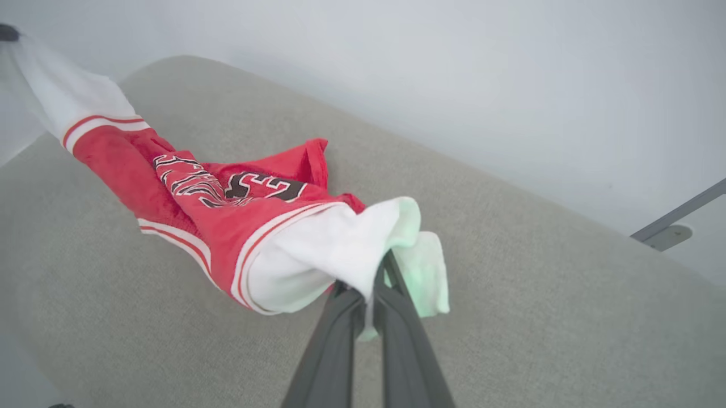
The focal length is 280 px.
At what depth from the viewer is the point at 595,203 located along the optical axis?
51.5 cm

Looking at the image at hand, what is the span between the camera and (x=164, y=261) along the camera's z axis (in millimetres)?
337

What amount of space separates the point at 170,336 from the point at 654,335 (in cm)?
55.2

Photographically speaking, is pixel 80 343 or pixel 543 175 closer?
pixel 80 343

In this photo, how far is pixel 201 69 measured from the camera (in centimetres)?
56.3

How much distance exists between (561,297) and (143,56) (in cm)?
125.3

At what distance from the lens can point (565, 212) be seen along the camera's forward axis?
15.83 inches

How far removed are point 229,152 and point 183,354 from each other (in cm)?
27.2

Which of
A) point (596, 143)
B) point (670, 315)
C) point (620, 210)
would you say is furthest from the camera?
point (620, 210)

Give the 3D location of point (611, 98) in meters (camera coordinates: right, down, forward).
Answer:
(0.345, -0.145, 0.378)

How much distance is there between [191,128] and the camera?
17.97 inches

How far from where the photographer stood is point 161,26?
739 mm

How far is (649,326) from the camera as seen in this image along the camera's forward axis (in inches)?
12.53

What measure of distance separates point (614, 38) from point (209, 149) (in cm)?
56.3

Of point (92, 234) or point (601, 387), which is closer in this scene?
point (601, 387)

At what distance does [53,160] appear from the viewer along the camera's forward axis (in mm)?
427

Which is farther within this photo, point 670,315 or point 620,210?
point 620,210

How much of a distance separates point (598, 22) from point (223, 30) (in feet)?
2.336

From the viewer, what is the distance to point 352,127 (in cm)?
47.1

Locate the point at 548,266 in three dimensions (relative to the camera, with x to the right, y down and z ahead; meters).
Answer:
(0.233, 0.079, 0.348)

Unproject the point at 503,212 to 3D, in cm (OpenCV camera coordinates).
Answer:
(19.5, 1.3, 38.9)

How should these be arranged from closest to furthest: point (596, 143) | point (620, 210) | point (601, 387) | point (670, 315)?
point (601, 387), point (670, 315), point (596, 143), point (620, 210)

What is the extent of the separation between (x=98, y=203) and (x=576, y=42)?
67.5 cm
